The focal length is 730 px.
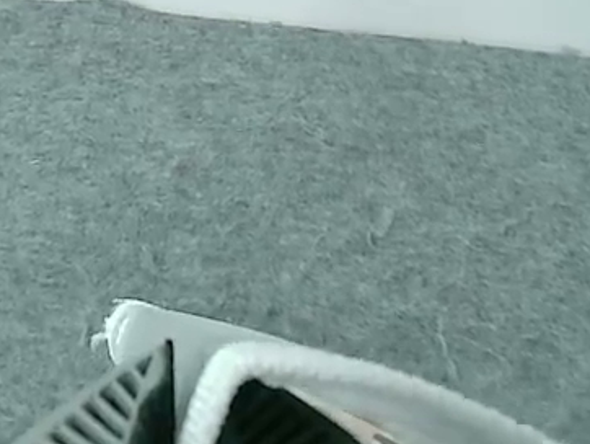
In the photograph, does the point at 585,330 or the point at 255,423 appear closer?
the point at 255,423

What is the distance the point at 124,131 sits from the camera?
36.5 cm

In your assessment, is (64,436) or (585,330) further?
(585,330)

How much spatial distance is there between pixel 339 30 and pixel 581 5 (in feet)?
0.43

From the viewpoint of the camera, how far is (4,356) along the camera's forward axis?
290 millimetres

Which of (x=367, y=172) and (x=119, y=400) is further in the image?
(x=367, y=172)

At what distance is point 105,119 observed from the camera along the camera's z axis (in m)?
0.37

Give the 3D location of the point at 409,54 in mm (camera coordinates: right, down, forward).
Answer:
(63, -92, 417)

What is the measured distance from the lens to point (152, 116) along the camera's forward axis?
1.222 feet

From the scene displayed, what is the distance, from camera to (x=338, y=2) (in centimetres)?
41.9

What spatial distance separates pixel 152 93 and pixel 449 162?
156mm

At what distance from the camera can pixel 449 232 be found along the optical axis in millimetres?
347

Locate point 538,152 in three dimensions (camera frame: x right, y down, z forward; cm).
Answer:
(12.3, -3.5, 38.1)

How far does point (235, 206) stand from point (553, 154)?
165 mm

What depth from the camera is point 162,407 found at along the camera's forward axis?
117 mm

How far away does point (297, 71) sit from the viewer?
0.40 metres

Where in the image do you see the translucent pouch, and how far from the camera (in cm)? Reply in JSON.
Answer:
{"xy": [387, 395], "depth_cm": 14.0}

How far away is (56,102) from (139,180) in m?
0.07
